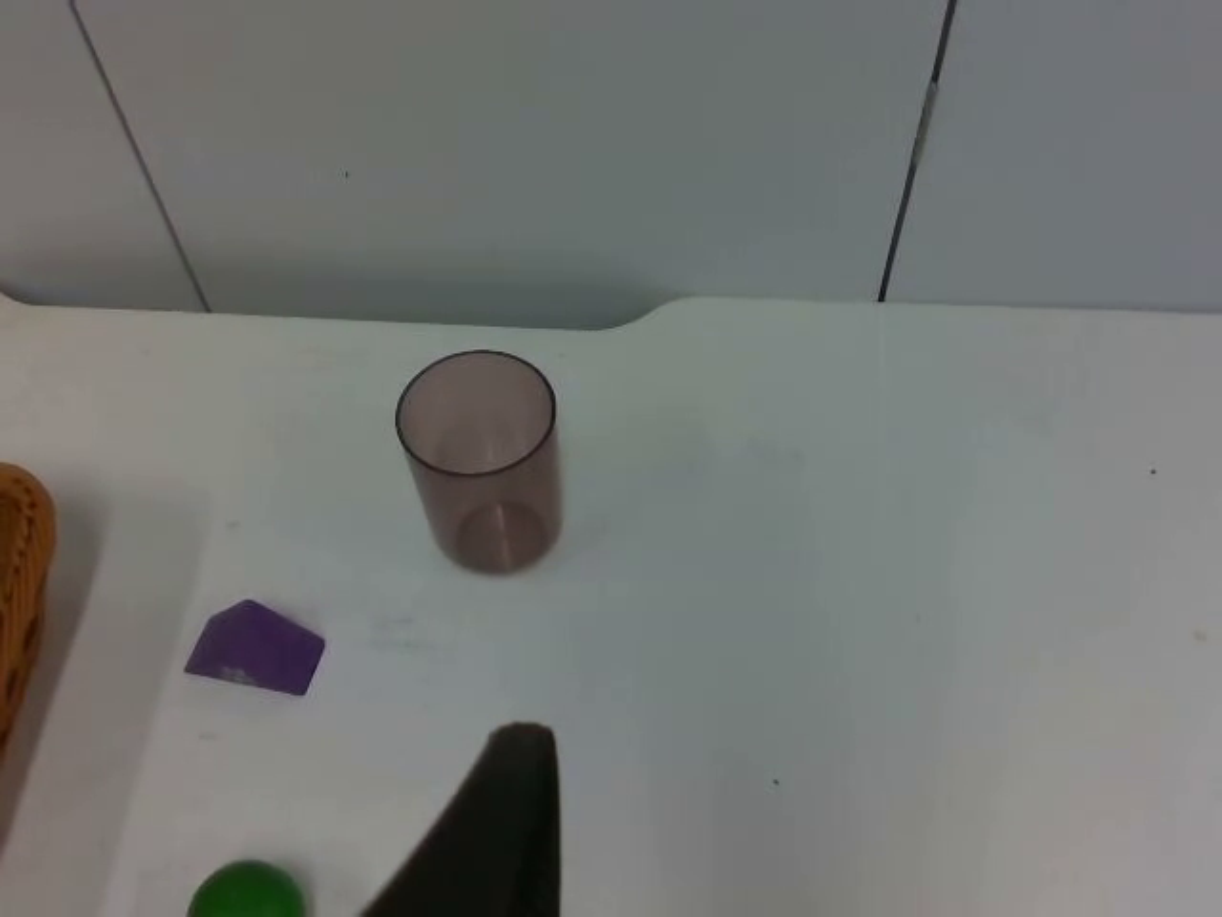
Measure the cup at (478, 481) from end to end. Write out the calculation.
Actual size ≈ 10.8 cm
Endpoints: (473, 350), (483, 571)
Apparent size = √((483 - 473)² + (571 - 350)²) = 221 px
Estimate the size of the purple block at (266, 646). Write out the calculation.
Actual size ≈ 5.5 cm
Endpoints: (203, 633), (319, 658)
Apparent size = √((319 - 203)² + (658 - 633)²) = 119 px
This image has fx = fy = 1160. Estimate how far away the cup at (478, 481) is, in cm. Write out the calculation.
Distance = focal length × actual size / apparent size = 1160 × 10.8 / 221 = 56.7 cm
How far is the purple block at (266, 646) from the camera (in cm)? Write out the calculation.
Distance = focal length × actual size / apparent size = 1160 × 5.5 / 119 = 53.6 cm
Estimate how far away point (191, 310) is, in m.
0.73
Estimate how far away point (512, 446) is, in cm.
55.2
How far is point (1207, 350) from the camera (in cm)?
64.6
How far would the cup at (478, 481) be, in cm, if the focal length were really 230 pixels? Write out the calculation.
Distance = focal length × actual size / apparent size = 230 × 10.8 / 221 = 11.2 cm
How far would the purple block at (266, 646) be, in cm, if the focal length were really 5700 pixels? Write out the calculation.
Distance = focal length × actual size / apparent size = 5700 × 5.5 / 119 = 263.4 cm
